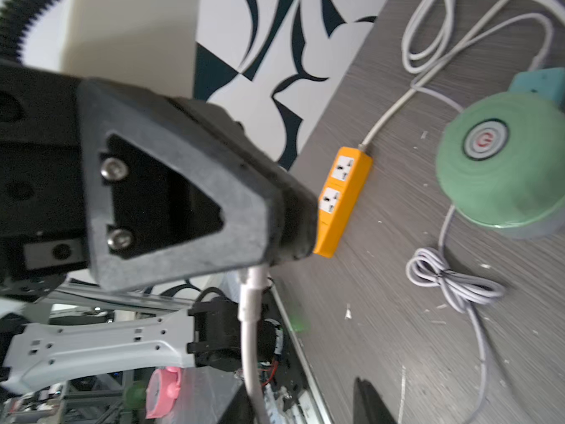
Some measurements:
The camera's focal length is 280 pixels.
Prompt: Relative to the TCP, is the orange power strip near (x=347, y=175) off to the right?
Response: Yes

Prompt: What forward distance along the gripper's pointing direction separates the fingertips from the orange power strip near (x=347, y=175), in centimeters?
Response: Estimated 34.4 centimeters.

